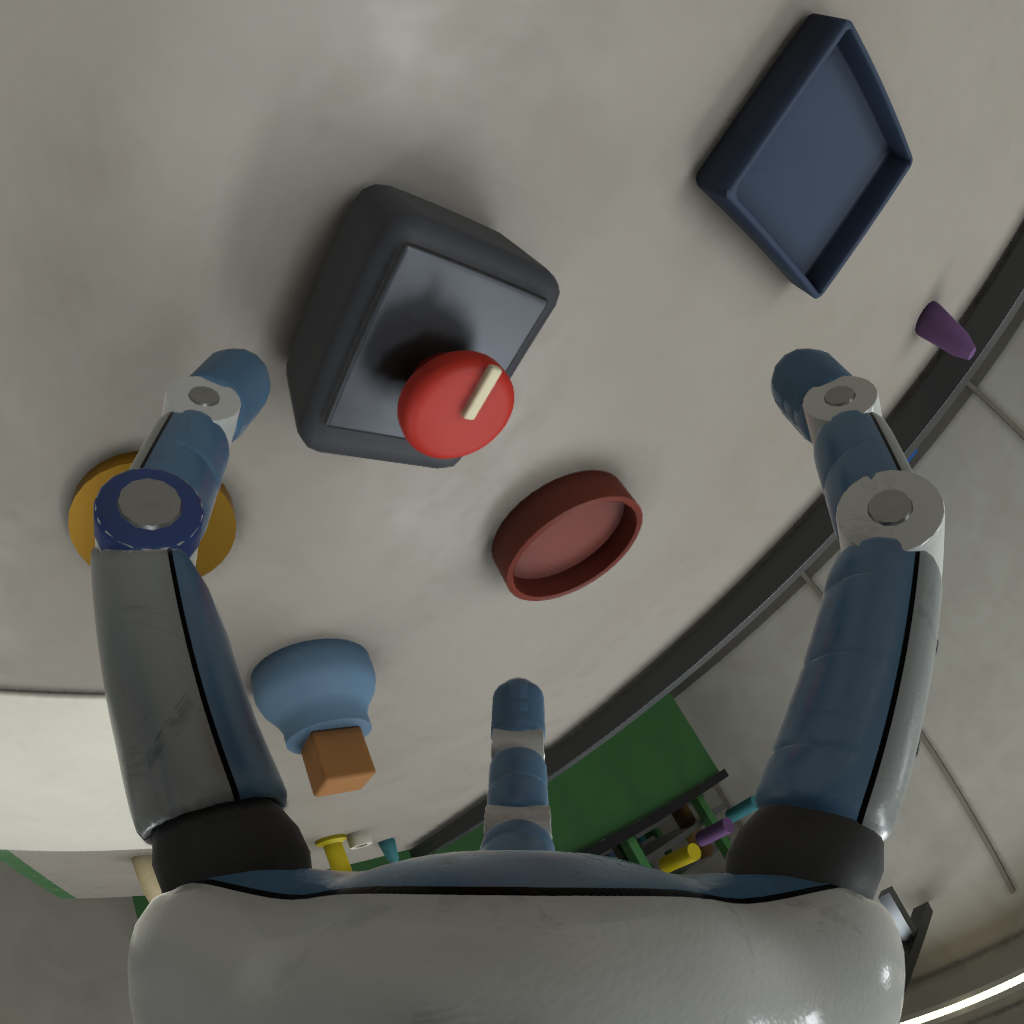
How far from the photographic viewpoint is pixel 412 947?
0.02 m

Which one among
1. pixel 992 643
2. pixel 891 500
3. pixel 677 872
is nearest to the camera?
pixel 891 500

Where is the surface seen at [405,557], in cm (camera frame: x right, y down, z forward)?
(-6.8, 2.9, 33.3)

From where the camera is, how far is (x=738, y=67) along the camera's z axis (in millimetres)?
170

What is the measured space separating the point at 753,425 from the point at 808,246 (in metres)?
0.17

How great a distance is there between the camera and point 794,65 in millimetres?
161

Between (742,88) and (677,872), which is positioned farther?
(677,872)

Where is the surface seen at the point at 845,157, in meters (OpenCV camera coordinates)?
(0.199, -0.212, 0.220)

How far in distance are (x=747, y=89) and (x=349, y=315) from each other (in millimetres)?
222

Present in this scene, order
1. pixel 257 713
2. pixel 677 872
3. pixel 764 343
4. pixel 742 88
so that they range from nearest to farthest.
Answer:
pixel 742 88 < pixel 764 343 < pixel 257 713 < pixel 677 872

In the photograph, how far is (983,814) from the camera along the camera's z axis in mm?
2376

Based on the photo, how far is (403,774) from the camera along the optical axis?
70.0cm

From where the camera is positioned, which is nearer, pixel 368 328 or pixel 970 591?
pixel 368 328

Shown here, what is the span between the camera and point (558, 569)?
0.41 metres

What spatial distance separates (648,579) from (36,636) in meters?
0.54

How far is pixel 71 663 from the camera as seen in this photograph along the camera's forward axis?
0.845 feet

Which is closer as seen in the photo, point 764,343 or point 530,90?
point 530,90

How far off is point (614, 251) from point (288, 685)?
0.34m

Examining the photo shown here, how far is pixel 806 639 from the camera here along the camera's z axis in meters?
3.86

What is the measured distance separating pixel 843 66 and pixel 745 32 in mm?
74

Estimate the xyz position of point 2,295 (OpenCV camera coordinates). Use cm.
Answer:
(-18.7, -7.9, 11.7)

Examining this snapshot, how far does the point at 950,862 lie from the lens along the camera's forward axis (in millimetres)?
2462

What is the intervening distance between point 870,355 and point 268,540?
529 mm
